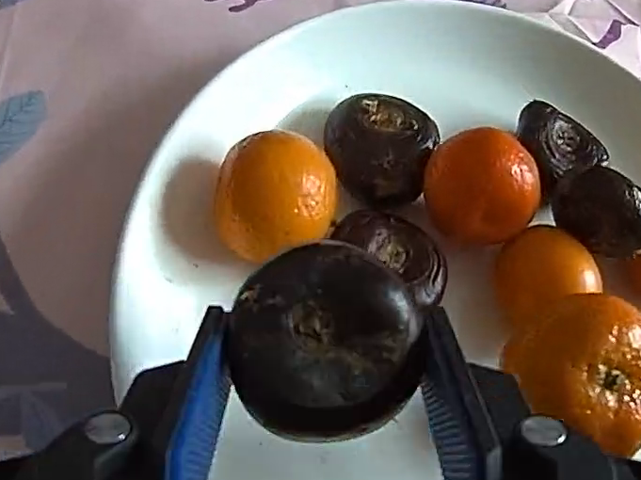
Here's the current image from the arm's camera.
how far between the dark round fruit @ <320, 346> and the orange @ <278, 184>
Use millimetres. Just the number.
67
Hey, how wide's the dark round fruit @ <320, 346> in millimetres? Just the number.
37
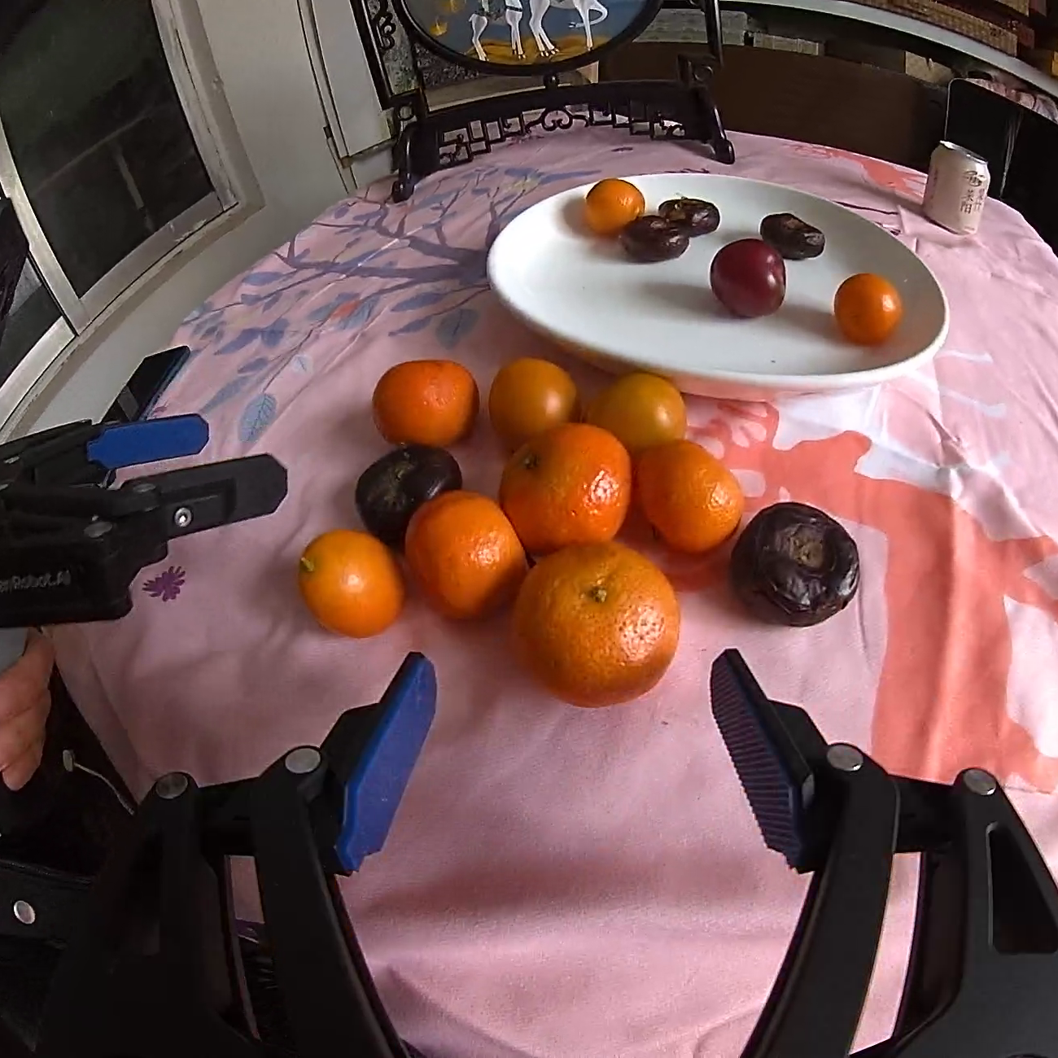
how far between the plate @ <572, 284> and the small orange @ <594, 622>
Use millimetres. Just the number.
216
Hey, how wide's the small orange @ <594, 622> in millimetres? Just the number.
43
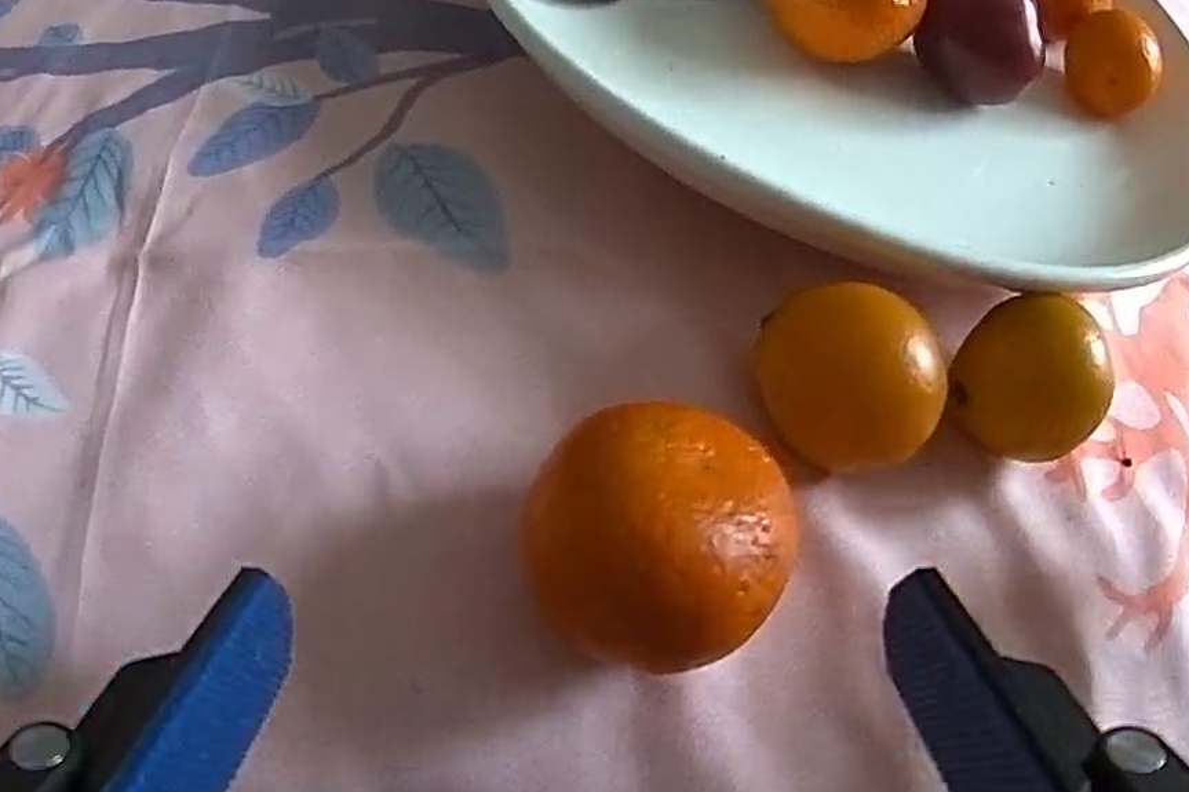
how far between the orange @ <656, 518> and the white plate @ <863, 164>
Use millimetres. Just the number.
128
Hey, how wide's the orange @ <656, 518> in millimetres? Just the number.
43
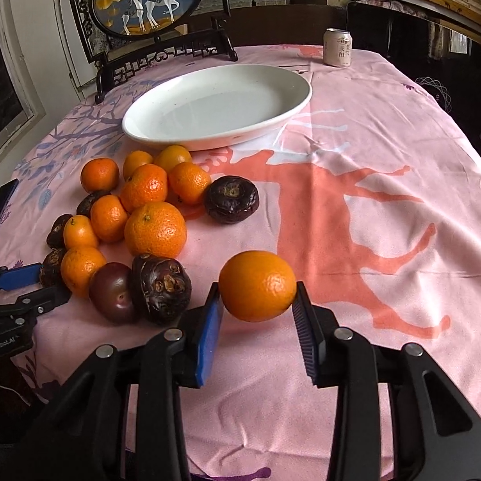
how far between the orange @ <257, 280> and the white plate @ <227, 104>
Use millimetres. Just the number.
286
